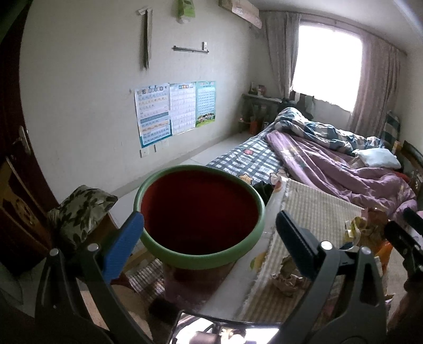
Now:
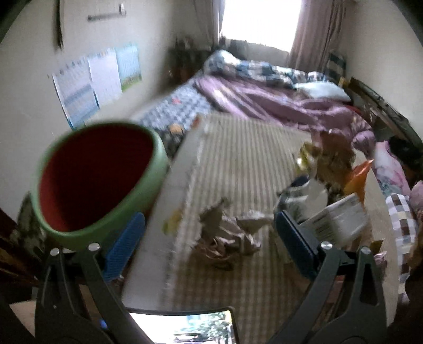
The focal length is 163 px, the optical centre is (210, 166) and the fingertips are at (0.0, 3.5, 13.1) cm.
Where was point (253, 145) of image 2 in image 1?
[318, 213]
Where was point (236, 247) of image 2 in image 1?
[302, 282]
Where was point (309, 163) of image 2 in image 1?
[355, 234]
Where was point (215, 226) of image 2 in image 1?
[292, 267]
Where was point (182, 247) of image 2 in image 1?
[261, 279]
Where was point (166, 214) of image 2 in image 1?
[254, 255]
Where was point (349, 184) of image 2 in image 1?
[379, 251]
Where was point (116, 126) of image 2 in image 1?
[215, 173]
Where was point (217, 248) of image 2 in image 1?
[291, 281]
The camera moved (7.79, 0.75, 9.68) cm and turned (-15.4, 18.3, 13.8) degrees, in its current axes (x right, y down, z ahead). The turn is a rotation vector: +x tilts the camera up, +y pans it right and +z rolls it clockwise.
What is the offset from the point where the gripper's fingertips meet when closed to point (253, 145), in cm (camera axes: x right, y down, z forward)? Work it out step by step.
Same point in image 1: (318, 213)
Lens distortion: too large to triangulate
Estimated depth: about 32.6 cm
Right of the camera: about 8.8 cm
Down from the camera: about -4.1 cm
Offset = (right, down, depth) - fingertips = (8.8, -4.1, 32.6) - (0.0, 3.5, 13.1) = (8.8, -7.6, 19.5) cm
Would closing now pinch that exact spot? no
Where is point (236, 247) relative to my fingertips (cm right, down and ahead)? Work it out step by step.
Same point in image 1: (302, 282)
Lens distortion: too large to triangulate
Estimated depth: about 15.1 cm
Right of the camera: about 2.7 cm
Down from the camera: about 8.4 cm
Offset = (right, down, depth) - fingertips = (2.7, 8.4, 15.1) - (0.0, 3.5, 13.1) = (2.7, 4.9, 2.0) cm
Would closing now pinch that exact spot? no
